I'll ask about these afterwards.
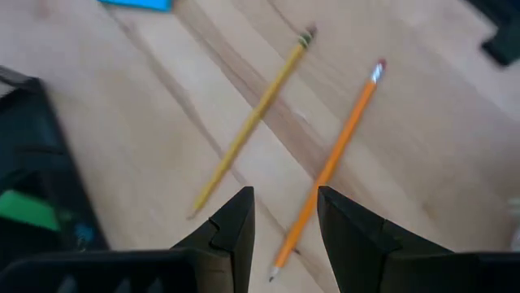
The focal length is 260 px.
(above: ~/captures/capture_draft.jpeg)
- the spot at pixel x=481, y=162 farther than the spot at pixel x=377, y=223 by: 11.4cm
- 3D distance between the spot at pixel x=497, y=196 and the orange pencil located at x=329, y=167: 11.5cm
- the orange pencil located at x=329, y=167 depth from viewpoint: 19.6cm
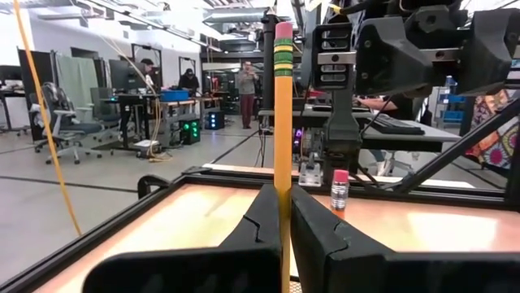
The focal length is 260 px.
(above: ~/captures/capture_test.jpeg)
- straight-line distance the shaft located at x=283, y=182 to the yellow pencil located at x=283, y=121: 2.3cm
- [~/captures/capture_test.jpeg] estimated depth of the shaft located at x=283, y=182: 10.0cm
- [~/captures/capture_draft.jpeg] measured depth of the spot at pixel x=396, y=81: 20.1cm
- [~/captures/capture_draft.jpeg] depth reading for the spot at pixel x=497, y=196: 18.0cm
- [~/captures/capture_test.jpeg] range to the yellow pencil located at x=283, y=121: 10.0cm
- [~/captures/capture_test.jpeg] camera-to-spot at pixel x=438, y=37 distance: 20.3cm
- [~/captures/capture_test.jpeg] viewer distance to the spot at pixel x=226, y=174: 67.6cm
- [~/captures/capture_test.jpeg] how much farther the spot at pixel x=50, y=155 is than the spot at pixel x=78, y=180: 92.8cm
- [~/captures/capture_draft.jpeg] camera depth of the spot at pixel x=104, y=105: 23.3cm
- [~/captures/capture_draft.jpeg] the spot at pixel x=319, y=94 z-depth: 20.8cm
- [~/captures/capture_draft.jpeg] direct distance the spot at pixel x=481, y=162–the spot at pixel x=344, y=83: 11.2cm
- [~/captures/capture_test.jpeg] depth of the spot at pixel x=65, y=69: 425.2cm
